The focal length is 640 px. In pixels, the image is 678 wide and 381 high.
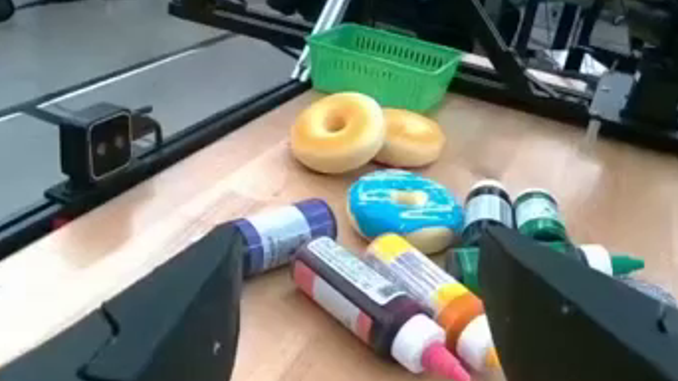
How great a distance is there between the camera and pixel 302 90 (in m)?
0.70

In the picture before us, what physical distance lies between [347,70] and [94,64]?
2.43 m

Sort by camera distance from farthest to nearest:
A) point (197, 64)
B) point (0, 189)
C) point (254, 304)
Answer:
point (197, 64) > point (0, 189) > point (254, 304)

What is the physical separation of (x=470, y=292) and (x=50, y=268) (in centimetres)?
24.3

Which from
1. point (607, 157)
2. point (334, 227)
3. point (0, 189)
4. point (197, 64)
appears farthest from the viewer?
point (197, 64)

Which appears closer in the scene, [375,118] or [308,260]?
[308,260]

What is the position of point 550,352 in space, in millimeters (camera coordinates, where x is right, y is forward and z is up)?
(27, 85, -20)

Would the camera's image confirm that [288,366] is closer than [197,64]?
Yes

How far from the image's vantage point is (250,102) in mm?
633

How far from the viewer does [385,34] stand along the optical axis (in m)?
0.71

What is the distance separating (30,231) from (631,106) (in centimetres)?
59.5

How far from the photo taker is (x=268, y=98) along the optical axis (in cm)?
65.2

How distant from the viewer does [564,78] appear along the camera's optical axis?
0.83m

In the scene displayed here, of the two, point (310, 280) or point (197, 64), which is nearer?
point (310, 280)

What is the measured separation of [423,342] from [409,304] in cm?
2.2

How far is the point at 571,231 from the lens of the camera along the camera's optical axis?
0.50 m

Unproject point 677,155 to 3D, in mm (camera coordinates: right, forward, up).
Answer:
(341, 666, 36)

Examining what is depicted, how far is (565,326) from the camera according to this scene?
8.0 cm

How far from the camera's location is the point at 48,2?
3490mm

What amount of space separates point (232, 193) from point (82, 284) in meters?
0.14

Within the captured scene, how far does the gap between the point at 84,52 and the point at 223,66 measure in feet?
2.10

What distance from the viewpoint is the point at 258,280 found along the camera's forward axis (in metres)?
0.40

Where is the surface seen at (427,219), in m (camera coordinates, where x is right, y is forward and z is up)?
(0.058, 0.437, -0.019)
